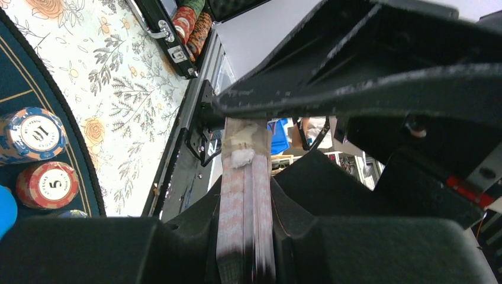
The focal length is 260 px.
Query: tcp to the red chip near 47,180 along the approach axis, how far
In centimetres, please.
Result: Approx. 2.9 cm.
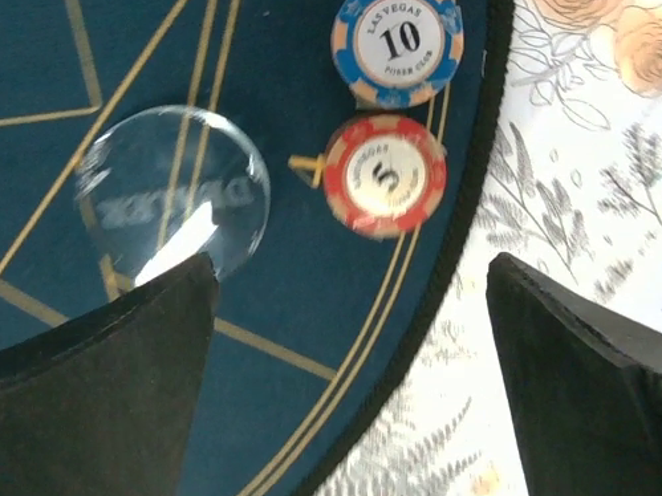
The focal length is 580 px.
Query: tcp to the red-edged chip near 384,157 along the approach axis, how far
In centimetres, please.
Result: Approx. 4.6 cm.
